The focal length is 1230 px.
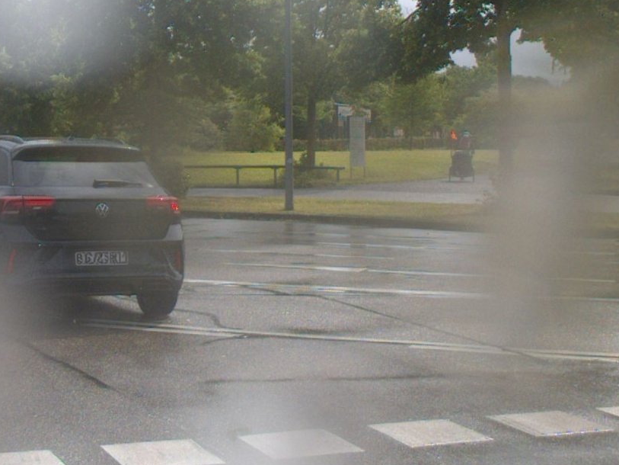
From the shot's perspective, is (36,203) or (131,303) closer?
(36,203)

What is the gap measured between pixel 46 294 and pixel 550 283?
22.5ft

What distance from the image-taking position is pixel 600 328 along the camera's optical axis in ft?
35.3

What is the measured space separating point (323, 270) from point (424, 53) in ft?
42.9

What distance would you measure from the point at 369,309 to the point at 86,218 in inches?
124

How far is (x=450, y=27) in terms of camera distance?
91.1 ft

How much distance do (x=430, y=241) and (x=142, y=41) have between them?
12.5m

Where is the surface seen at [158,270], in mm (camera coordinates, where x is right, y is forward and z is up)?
(-1226, 9994, -303)

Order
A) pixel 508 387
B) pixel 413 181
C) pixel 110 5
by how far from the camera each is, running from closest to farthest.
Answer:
pixel 508 387 → pixel 110 5 → pixel 413 181

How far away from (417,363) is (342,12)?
3014 cm

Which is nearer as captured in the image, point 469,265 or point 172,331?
point 172,331

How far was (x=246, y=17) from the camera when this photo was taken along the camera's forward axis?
30969mm

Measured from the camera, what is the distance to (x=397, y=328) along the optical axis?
10526mm

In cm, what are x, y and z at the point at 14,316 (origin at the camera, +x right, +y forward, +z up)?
(-233, 959, -64)

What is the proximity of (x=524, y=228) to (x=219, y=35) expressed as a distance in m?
10.9

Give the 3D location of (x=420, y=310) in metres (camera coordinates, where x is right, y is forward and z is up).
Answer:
(1.03, 11.84, -0.69)

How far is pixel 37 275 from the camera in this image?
9.58 metres

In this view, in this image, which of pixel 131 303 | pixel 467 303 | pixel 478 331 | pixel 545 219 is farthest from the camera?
pixel 545 219

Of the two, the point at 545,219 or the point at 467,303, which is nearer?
the point at 467,303

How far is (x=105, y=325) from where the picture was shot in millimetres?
10143

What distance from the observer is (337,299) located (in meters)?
12.6

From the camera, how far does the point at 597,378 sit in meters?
8.37

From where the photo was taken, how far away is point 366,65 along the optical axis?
2824cm
